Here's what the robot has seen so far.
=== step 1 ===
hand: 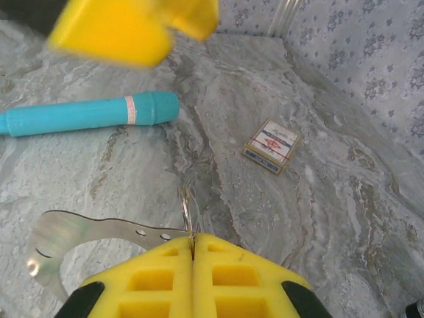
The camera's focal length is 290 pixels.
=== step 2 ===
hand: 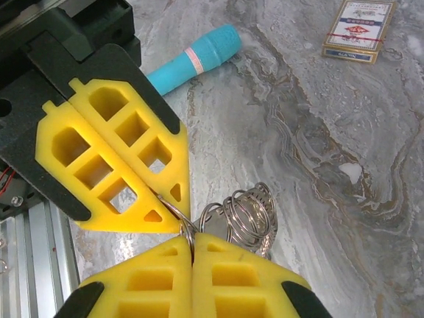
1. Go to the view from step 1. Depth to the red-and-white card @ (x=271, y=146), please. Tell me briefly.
The scene depth at the red-and-white card @ (x=271, y=146) is 15.3 inches.
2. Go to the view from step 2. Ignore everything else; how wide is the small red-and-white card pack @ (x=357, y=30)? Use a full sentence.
The width of the small red-and-white card pack @ (x=357, y=30) is 2.4 inches.
